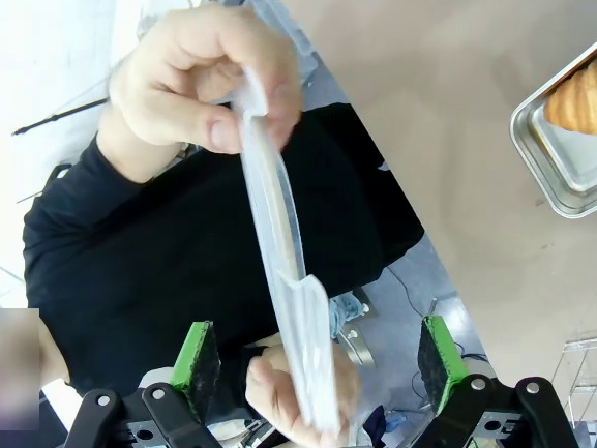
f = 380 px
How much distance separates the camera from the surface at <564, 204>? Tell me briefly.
The z-distance from the camera to the surface at <564, 204> is 33.3cm.
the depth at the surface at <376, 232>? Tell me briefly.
From the viewpoint of this photo, the surface at <376, 232> is 63.1cm away.
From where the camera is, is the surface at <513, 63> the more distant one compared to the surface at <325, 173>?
no
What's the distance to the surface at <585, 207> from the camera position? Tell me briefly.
The surface at <585, 207> is at a depth of 30.8cm.
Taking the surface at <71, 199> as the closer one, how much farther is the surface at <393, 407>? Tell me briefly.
Measured from the camera, the surface at <393, 407> sits behind the surface at <71, 199> by 203.4cm.
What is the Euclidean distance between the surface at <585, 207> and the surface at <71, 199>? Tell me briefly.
The surface at <71, 199> lies at a distance from the surface at <585, 207> of about 60.7cm.
